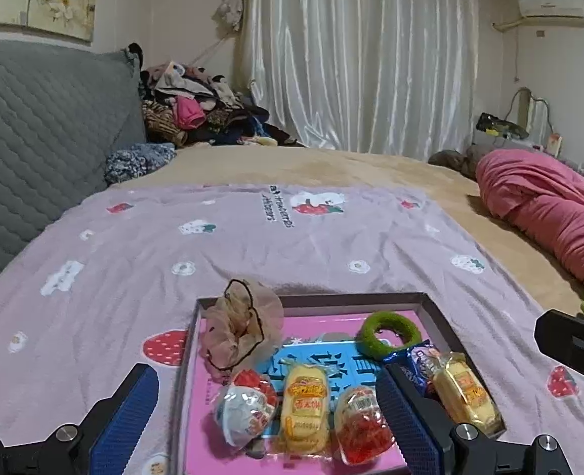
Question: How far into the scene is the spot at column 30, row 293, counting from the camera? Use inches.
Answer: 13.9in

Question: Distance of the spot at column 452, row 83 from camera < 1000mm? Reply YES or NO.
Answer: NO

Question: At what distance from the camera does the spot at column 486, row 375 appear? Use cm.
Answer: 29.6cm

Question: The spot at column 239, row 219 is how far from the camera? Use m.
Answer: 0.626m

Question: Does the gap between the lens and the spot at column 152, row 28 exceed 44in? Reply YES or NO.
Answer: YES

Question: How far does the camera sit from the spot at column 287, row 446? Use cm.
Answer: 21.8cm

